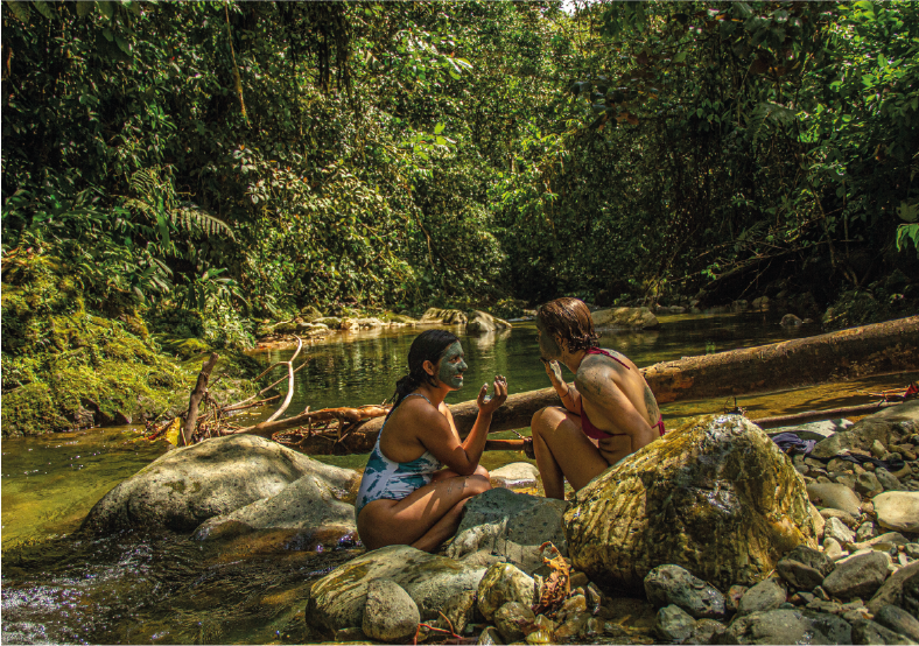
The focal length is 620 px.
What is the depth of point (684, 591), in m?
2.508
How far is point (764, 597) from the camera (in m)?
2.375
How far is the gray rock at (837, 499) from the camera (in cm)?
341.4
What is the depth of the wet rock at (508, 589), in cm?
266.6
